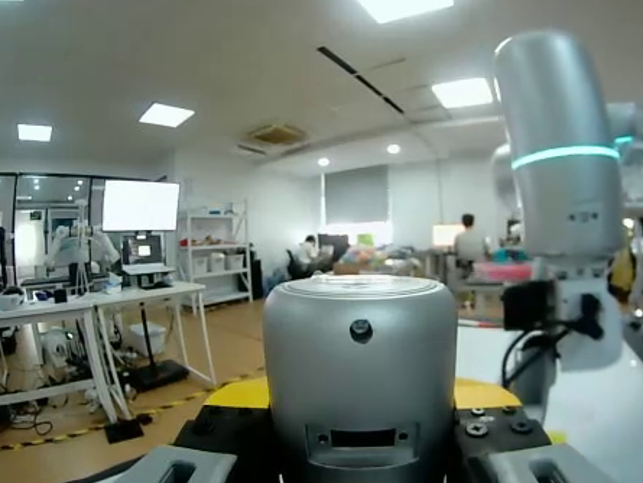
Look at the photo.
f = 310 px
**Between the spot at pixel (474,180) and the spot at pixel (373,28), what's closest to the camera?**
the spot at pixel (373,28)

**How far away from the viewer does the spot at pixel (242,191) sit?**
around 5.45 m

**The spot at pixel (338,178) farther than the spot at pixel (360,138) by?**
around 1.52 m

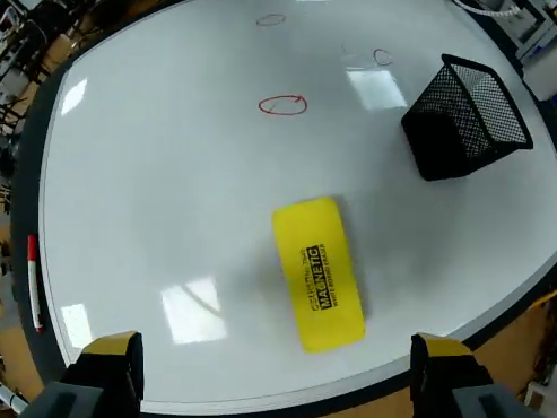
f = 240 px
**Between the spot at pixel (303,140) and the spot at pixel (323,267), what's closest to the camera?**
the spot at pixel (323,267)

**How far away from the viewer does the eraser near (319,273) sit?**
around 0.16 m

